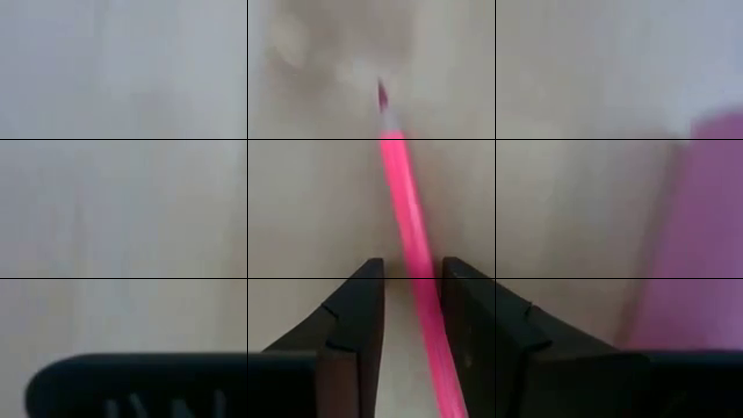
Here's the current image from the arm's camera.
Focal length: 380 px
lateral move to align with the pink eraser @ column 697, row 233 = right 3.1 inches
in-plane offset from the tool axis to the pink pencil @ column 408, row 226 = left 0.0 inches, up 0.6 inches
